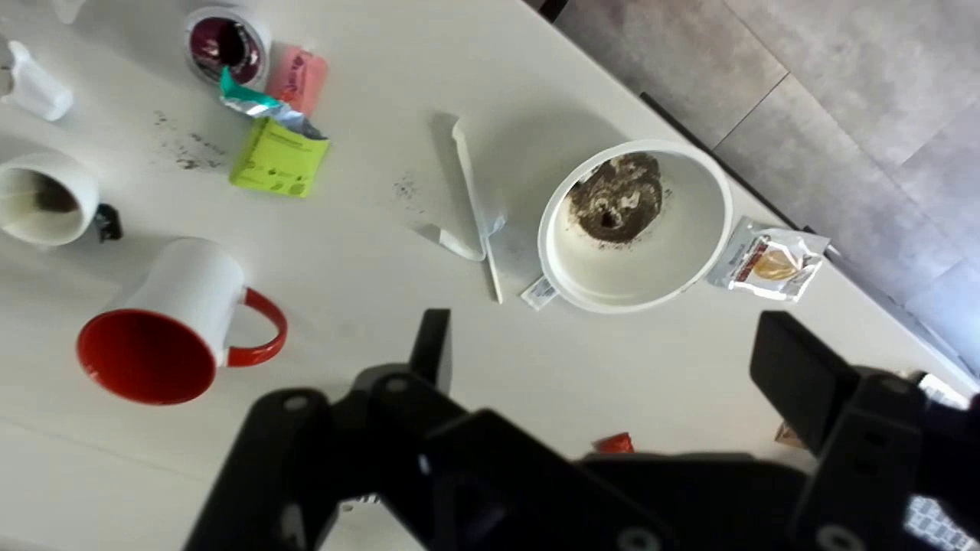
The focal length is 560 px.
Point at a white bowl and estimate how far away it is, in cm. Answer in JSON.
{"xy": [640, 284], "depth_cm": 48.9}
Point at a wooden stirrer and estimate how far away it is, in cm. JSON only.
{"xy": [493, 273], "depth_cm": 50.6}
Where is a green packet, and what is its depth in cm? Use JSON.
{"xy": [279, 158], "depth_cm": 40.5}
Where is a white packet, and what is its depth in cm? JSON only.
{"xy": [468, 172], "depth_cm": 44.7}
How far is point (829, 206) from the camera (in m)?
1.523
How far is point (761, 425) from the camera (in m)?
0.666
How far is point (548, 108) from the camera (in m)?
0.432
